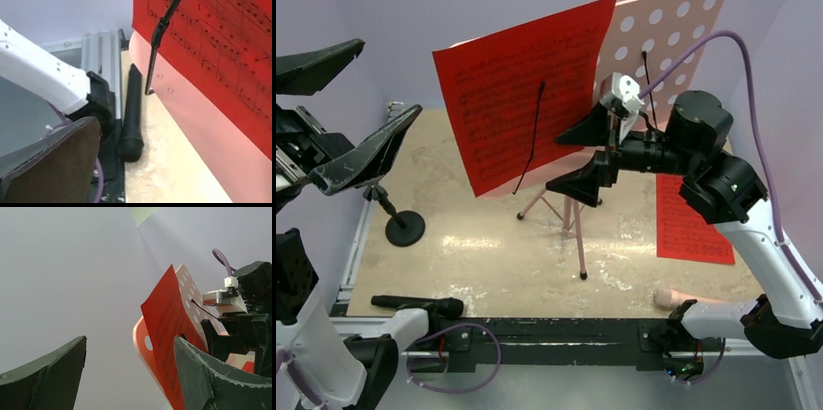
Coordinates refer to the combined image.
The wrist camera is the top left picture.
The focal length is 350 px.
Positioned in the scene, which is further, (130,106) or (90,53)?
(90,53)

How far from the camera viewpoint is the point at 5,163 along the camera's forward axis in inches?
3.96

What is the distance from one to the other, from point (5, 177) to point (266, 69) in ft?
0.346

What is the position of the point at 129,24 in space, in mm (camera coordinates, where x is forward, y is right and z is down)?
(870, -14, -192)

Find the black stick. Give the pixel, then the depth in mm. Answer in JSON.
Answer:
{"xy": [131, 117], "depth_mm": 702}

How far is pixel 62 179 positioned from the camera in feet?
0.382

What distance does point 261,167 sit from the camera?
17.8 centimetres

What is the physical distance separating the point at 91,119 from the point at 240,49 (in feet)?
0.237

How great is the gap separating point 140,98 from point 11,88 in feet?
0.998

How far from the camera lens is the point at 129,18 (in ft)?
2.799

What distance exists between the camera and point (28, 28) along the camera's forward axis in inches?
33.99

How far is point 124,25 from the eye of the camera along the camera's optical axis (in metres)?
0.872

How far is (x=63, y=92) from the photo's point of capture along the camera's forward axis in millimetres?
559

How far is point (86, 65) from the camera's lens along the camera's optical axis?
84.3 cm

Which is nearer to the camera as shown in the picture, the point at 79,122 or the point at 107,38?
the point at 79,122

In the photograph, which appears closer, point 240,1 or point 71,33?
point 240,1

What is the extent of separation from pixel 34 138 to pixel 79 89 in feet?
0.735

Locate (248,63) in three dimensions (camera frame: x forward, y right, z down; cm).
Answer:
(15.3, 5.1, -1.7)
